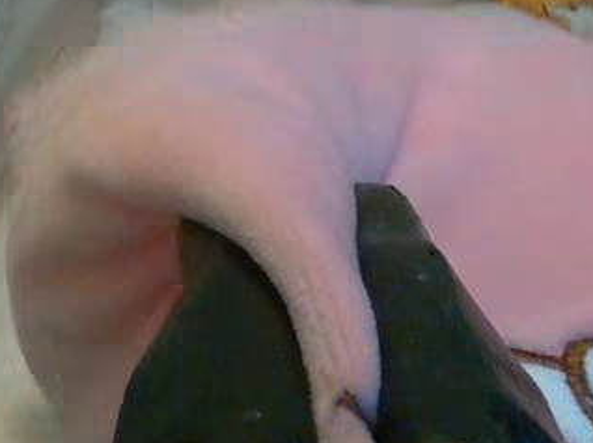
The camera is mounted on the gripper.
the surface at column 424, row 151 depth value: 121 mm
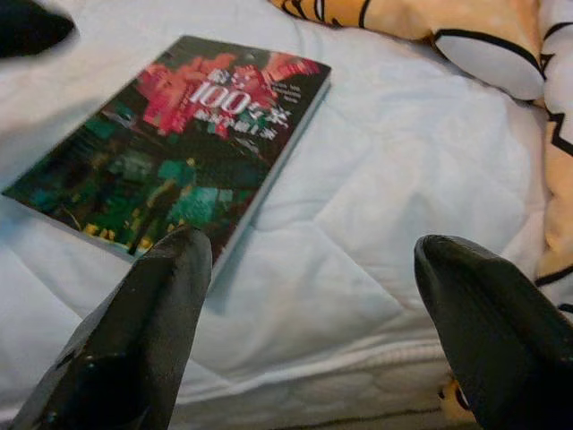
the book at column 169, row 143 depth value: 252 mm
